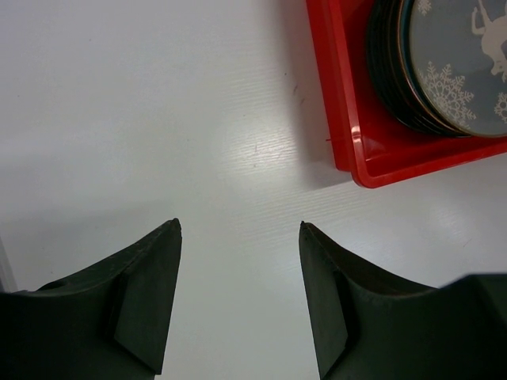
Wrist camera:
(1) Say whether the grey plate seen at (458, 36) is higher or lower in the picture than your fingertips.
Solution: higher
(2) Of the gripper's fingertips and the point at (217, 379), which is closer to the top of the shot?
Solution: the gripper's fingertips
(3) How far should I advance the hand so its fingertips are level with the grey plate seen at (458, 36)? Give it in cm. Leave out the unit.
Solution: 27.5
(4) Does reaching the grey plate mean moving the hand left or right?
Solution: right
